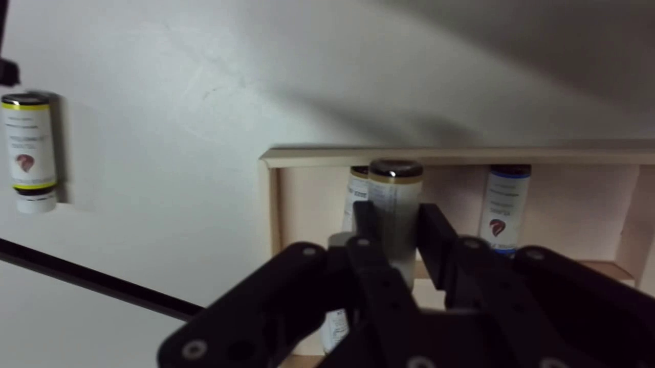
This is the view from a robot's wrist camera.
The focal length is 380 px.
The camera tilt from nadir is 18 deg.
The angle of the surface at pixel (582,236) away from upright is 89 deg.
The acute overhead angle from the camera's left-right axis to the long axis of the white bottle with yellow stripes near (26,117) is 83 deg.
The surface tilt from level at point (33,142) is 33 deg.
